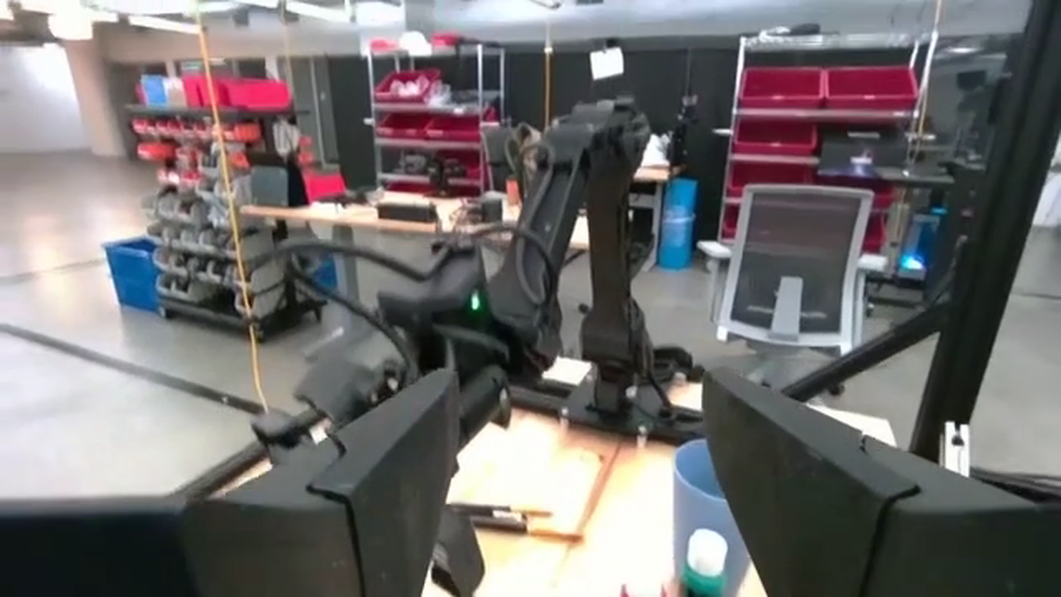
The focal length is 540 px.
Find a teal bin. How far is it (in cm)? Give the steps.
Location: (680, 201)
Opposite edges: (674, 269), (681, 179)
Size in the image = sqrt((681 - 674)**2 + (269 - 179)**2) = 90 px
True size ~ 71.3 cm
Depth = focal length * true size / size in the image = 540 * 71.3 / 90 = 427.8 cm
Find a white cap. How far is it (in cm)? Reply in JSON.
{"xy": [708, 548], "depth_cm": 40.4}
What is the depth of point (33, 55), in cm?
460.1
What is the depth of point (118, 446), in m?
2.025
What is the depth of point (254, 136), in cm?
269.0
